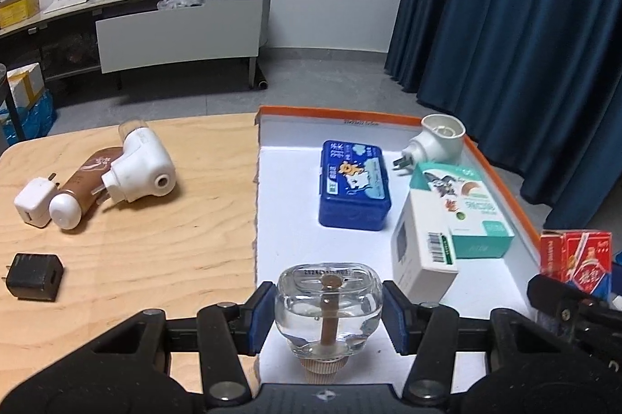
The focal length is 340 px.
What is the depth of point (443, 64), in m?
1.299
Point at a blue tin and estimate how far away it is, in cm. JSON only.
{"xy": [353, 184], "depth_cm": 28.2}
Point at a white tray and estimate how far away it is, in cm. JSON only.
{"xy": [284, 193], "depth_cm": 31.2}
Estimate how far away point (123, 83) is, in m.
1.256
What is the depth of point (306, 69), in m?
1.554
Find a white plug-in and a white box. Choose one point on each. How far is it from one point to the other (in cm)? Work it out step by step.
White plug-in: at (439, 139), depth ≈ 33.2 cm
White box: at (423, 252), depth ≈ 20.2 cm
Difference across the image ≈ 11.5 cm
Depth difference = 33.2 - 20.2 = 13.0 cm
Total distance = √(difference across the image² + depth difference²) = √(11.5² + 13.0²) = 17.4 cm
